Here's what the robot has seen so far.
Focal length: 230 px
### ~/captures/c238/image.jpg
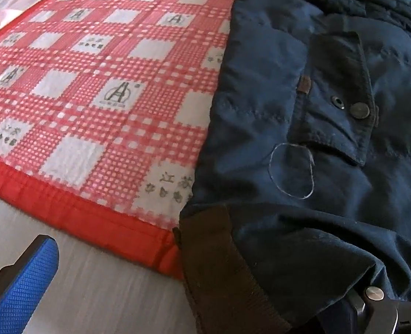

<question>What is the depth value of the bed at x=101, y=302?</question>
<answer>About 118 mm.</answer>
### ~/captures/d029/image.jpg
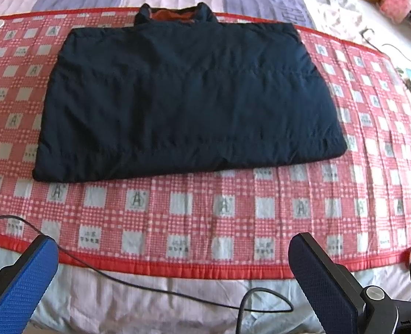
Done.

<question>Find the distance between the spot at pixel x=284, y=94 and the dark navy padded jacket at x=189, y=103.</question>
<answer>About 173 mm, straight-line.</answer>
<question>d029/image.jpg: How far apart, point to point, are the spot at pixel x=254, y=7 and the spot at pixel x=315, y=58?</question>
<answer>Roughly 220 mm.</answer>
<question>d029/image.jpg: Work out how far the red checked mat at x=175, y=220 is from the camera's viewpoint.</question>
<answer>The camera is 387 mm from the red checked mat at x=175, y=220.</answer>
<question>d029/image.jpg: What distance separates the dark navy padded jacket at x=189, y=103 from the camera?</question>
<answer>396 mm from the camera.</answer>
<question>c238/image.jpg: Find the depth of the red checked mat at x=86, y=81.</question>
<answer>It's 201 mm away.</answer>
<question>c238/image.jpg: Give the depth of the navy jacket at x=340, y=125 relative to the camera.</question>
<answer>Its depth is about 169 mm.</answer>
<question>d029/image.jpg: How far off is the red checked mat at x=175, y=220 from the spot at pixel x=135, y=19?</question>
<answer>About 447 mm.</answer>
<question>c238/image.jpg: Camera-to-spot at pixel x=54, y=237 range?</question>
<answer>Approximately 131 mm.</answer>
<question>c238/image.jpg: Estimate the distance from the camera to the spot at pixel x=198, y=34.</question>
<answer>The camera is 252 mm from the spot at pixel x=198, y=34.</answer>
